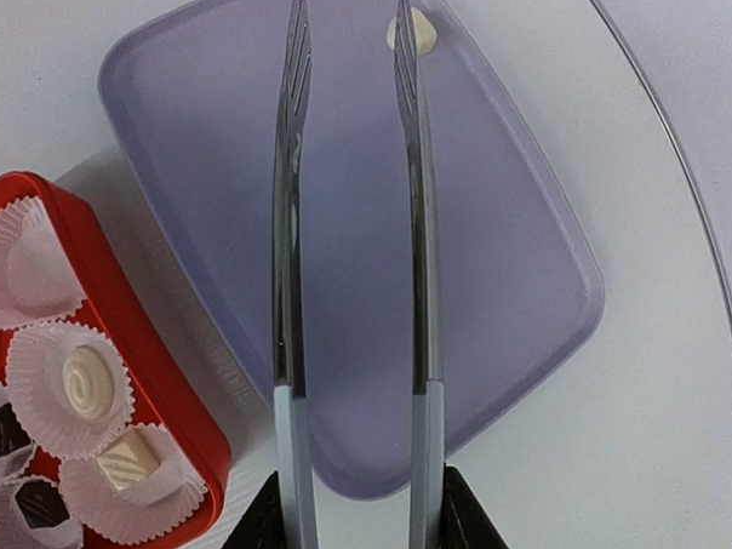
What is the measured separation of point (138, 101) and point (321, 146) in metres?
0.11

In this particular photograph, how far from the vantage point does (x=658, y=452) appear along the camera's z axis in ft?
0.93

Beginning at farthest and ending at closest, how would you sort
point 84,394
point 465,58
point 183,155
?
1. point 465,58
2. point 183,155
3. point 84,394

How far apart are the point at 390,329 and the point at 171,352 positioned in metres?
0.12

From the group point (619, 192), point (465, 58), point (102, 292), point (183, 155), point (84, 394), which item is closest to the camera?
point (102, 292)

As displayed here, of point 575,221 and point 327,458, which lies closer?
point 327,458

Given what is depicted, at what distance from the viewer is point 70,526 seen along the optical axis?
6.86 inches

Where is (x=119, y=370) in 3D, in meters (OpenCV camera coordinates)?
(-0.122, 0.047, 0.178)

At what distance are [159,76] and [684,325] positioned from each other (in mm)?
442

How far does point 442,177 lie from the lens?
0.784 ft

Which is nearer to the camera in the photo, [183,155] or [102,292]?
[102,292]

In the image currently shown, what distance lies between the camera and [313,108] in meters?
0.22

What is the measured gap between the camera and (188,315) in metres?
0.20

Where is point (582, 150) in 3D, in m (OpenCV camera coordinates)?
(0.160, -0.092, 0.271)

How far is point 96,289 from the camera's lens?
5.76 inches

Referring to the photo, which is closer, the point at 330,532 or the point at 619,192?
the point at 330,532

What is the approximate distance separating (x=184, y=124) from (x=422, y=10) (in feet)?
0.57

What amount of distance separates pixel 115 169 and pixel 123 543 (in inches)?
7.92

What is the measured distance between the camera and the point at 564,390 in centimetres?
25.7

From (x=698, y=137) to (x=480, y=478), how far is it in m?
0.37

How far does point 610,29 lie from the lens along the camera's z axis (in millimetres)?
299

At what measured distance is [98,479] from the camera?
0.17 meters

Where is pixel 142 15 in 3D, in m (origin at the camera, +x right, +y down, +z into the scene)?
(-0.140, -0.163, 0.200)
